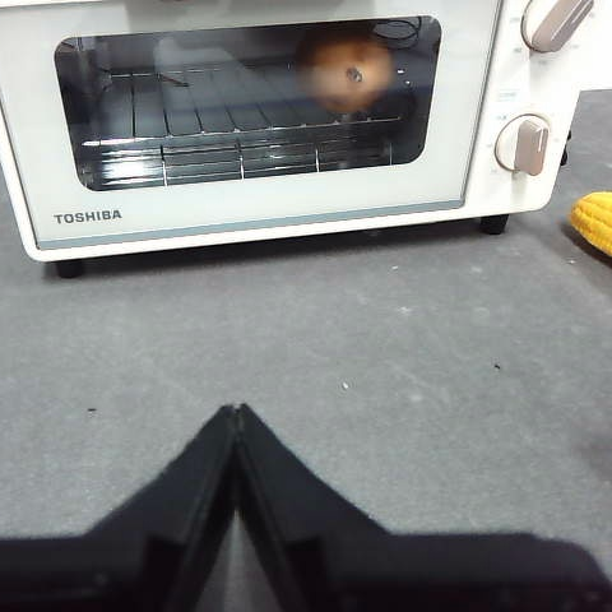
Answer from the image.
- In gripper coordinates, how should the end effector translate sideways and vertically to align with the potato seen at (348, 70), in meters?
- right 0.067 meters, up 0.082 meters
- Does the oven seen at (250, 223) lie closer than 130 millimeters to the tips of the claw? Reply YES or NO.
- NO
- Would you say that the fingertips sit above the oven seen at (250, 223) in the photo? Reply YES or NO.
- NO
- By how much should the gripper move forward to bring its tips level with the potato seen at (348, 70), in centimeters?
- 26.8 centimeters
